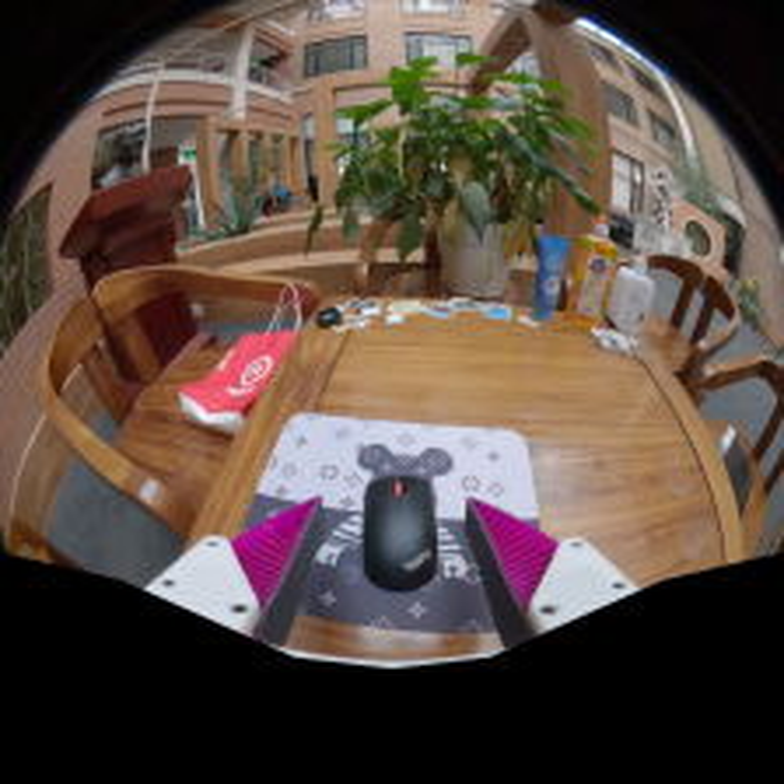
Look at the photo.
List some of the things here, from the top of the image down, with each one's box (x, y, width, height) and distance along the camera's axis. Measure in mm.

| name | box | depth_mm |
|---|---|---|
| yellow bottle | [567, 217, 53, 112] | 403 |
| blue bottle | [536, 234, 31, 88] | 427 |
| white pump bottle | [606, 252, 48, 84] | 441 |
| red tote bag | [178, 287, 123, 147] | 554 |
| paper sticker | [427, 301, 28, 17] | 536 |
| small black object | [315, 308, 28, 21] | 488 |
| black computer mouse | [364, 476, 74, 116] | 195 |

